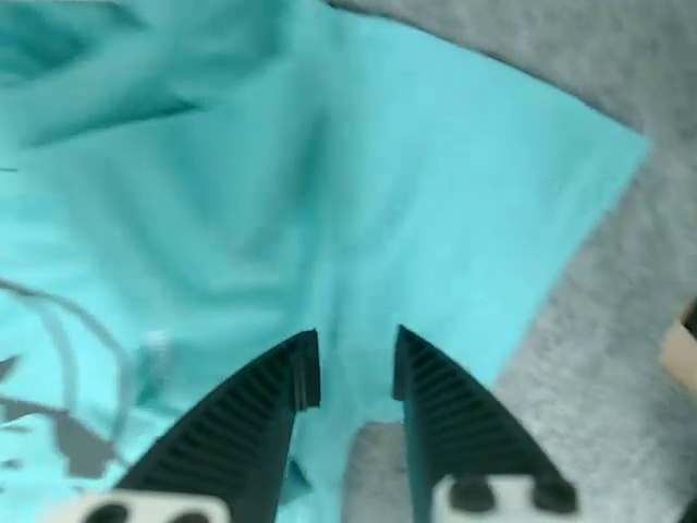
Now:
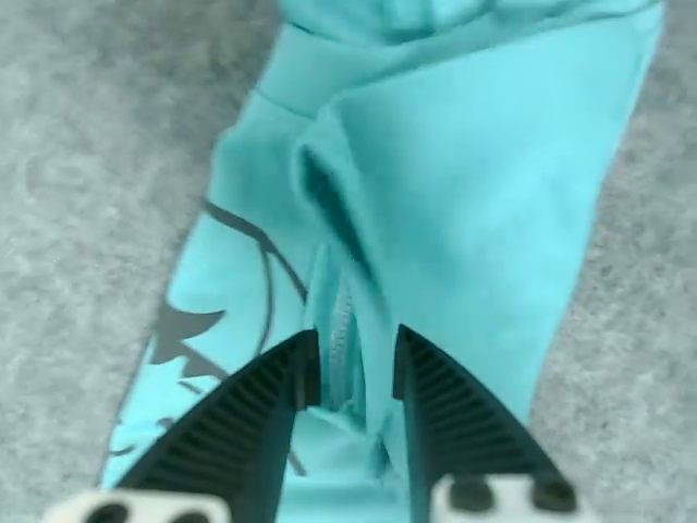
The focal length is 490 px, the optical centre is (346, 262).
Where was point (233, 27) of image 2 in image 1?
out of view
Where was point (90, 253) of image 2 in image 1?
out of view
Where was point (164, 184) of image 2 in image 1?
out of view
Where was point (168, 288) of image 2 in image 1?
out of view
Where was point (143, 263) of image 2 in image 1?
out of view
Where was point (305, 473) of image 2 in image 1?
hidden
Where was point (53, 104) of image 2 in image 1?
out of view
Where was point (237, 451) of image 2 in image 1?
on the gripper
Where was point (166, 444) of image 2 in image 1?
on the gripper
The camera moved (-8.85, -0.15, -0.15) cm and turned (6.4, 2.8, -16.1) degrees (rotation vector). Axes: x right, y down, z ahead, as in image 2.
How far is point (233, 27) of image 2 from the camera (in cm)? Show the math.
Same point in image 1: out of view, so can't triangulate
Depth by eye ≈ 14.9 cm
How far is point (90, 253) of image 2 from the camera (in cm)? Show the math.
Same point in image 1: out of view, so can't triangulate
Depth by eye ≈ 17.3 cm
